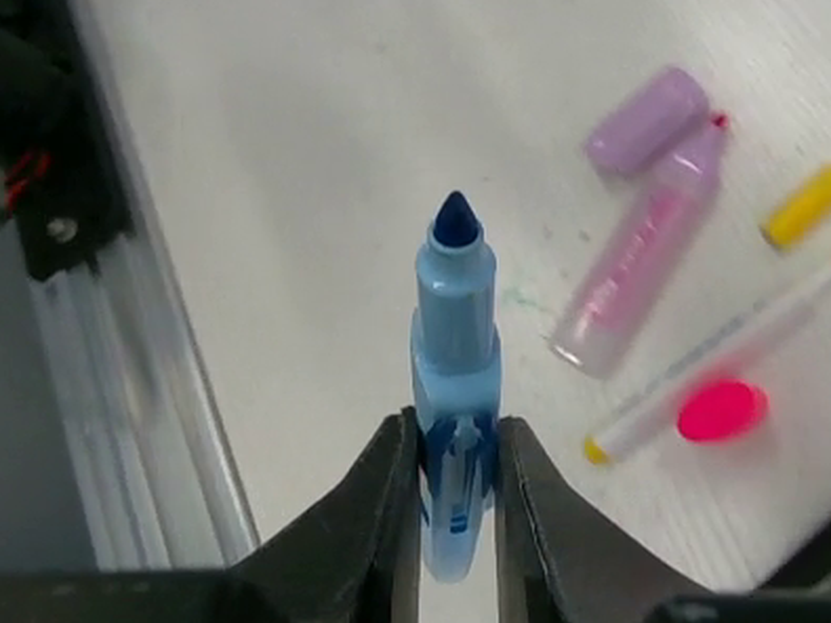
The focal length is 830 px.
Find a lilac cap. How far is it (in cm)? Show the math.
Position in the image: (667, 108)
Opposite edges: (594, 166), (698, 83)
Span in pixels = sqrt((698 - 594)^2 + (166 - 83)^2) = 133 px
Real span: about 4.5 cm
Distance from the camera = focal length * real span / span in pixels = 830 * 4.5 / 133 = 28.1 cm
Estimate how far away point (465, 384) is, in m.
0.12
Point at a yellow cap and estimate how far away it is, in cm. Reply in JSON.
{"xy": [817, 198], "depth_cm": 27.1}
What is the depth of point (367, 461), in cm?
11.3
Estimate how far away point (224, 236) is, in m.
0.39
